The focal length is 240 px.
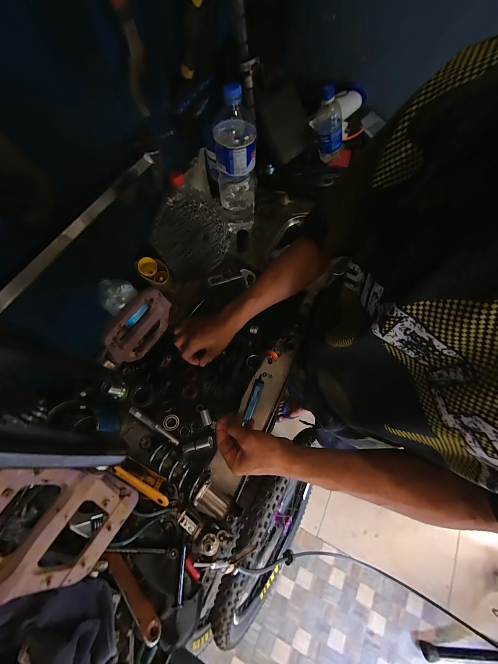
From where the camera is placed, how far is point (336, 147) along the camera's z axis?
648mm

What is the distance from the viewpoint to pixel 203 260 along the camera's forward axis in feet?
1.988

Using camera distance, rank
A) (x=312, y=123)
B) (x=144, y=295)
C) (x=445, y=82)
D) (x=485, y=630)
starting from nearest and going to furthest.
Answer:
(x=445, y=82) → (x=144, y=295) → (x=312, y=123) → (x=485, y=630)

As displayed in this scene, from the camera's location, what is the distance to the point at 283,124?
72.8 centimetres

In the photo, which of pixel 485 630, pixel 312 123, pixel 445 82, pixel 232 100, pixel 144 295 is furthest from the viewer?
pixel 485 630

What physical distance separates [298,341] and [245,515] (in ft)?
1.642

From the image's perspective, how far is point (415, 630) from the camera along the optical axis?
1003 mm

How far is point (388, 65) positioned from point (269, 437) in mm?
1063

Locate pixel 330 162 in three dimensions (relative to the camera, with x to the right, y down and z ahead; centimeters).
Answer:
(24.3, -50.3, 70.2)

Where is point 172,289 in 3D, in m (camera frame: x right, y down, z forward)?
(-0.200, -0.110, 0.618)

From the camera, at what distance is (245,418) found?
494mm

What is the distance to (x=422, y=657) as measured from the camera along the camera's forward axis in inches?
38.06

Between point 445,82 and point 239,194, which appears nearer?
point 445,82

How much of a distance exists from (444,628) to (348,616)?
391 millimetres

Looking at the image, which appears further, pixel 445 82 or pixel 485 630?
pixel 485 630

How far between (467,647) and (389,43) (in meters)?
2.162

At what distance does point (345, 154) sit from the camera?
695mm

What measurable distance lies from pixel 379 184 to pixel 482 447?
248mm

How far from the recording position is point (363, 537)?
45.65 inches

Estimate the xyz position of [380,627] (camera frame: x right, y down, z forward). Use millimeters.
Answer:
(560, 1261, 1010)

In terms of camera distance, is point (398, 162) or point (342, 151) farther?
point (342, 151)

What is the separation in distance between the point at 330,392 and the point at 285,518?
729 millimetres

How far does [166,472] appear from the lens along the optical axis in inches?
17.94
